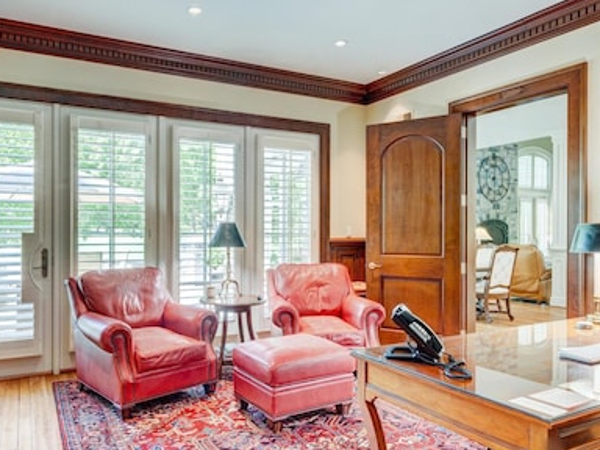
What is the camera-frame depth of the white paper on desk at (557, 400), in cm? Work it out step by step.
Edges: (529, 396), (593, 402)
True size parallel to the image plane ≈ 19.0 cm
Size in pixels = sqrt((593 - 529)^2 + (402 - 396)^2) = 64 px
Focal length ≈ 460 px
Distance from the camera = focal length * true size / size in pixels = 460 * 19.0 / 64 = 136.6 cm
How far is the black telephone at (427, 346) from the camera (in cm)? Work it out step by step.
Edges: (385, 350), (471, 377)
True size parallel to the image plane ≈ 33.6 cm
Size in pixels = sqrt((471 - 385)^2 + (377 - 350)^2) = 90 px
Distance from the camera = focal length * true size / size in pixels = 460 * 33.6 / 90 = 171.7 cm
